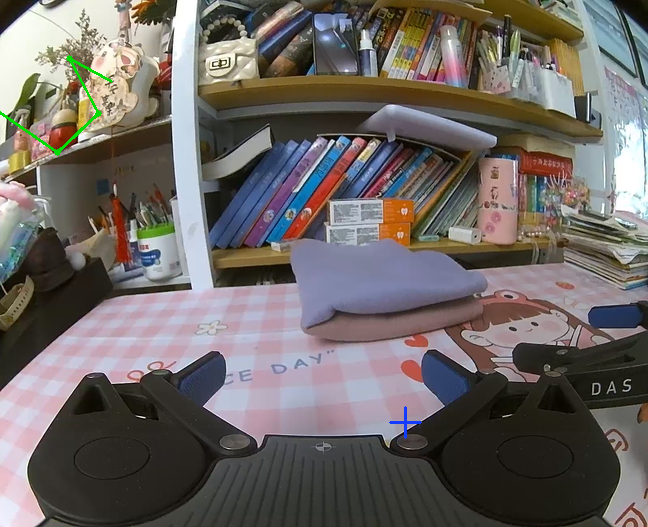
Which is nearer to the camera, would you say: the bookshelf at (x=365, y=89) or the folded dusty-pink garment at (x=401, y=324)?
the folded dusty-pink garment

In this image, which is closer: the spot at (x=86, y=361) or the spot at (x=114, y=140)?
the spot at (x=86, y=361)

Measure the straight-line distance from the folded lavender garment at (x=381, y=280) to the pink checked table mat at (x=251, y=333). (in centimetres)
around 15.3 centimetres

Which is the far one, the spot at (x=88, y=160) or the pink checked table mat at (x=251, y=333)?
the spot at (x=88, y=160)

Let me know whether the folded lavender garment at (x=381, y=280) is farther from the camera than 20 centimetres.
yes

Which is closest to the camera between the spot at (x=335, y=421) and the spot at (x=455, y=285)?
the spot at (x=335, y=421)

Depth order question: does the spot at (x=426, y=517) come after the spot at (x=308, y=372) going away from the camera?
no

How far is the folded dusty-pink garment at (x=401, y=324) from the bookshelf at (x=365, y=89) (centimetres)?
around 39.7 centimetres

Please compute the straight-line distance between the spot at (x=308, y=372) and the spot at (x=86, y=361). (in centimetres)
around 25.9 centimetres

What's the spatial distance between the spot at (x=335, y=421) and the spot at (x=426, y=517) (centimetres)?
around 17.4 centimetres

